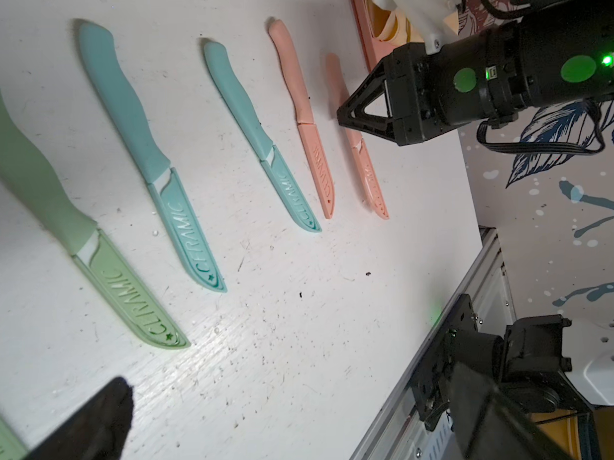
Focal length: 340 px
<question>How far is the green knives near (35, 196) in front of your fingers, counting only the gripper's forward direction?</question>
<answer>about 3.4 in</answer>
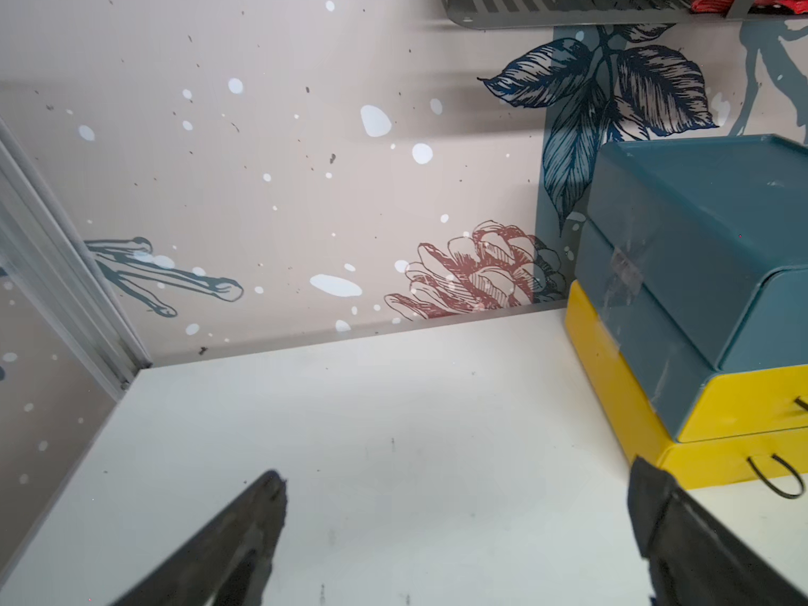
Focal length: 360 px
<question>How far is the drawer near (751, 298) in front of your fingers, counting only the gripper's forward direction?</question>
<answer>about 4.1 in</answer>
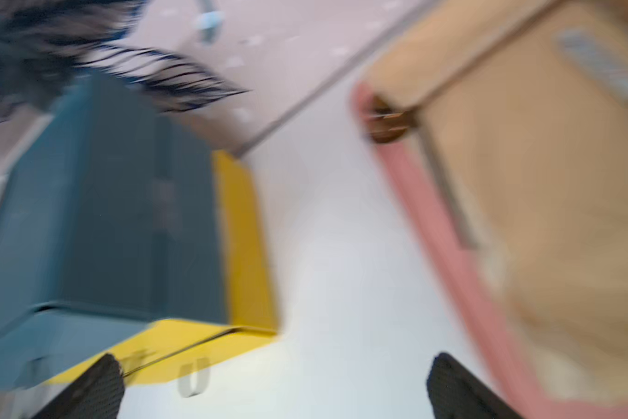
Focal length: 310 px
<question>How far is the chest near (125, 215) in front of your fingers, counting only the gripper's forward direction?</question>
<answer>about 5.3 in</answer>
